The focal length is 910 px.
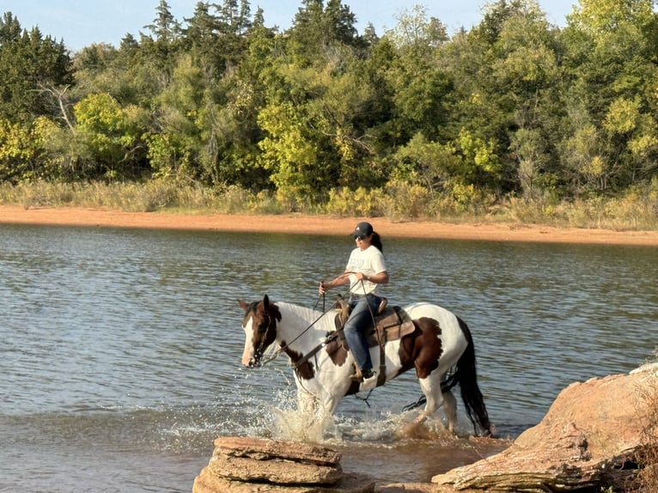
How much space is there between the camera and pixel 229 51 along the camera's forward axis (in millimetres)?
60031

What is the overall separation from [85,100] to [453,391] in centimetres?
4358

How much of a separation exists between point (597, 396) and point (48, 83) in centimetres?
5004

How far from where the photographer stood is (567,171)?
149ft

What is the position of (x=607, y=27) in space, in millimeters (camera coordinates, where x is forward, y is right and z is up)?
(52844, 16126, 12647)

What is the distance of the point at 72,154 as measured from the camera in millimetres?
49812

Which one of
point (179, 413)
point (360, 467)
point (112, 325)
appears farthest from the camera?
point (112, 325)

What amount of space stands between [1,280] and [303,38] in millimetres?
35887

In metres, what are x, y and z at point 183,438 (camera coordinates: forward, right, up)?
(10.41, -1.66, -2.19)

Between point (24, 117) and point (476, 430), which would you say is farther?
point (24, 117)

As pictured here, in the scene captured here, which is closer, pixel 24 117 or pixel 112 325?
pixel 112 325

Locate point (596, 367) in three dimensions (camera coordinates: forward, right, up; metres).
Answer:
(14.45, 4.23, -1.91)

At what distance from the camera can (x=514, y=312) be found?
66.1ft

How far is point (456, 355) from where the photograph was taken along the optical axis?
34.2 ft

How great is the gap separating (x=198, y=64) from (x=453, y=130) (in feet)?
54.7

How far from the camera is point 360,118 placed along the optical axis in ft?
160

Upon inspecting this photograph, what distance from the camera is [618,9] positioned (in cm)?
5209

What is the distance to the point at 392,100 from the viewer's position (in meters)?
48.2

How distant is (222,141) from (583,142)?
18522mm

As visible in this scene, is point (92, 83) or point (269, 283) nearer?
point (269, 283)

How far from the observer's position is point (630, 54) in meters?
47.4

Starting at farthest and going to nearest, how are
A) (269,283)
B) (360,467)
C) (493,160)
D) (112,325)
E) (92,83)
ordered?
(92,83) > (493,160) > (269,283) > (112,325) > (360,467)

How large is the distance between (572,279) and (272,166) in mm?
24227
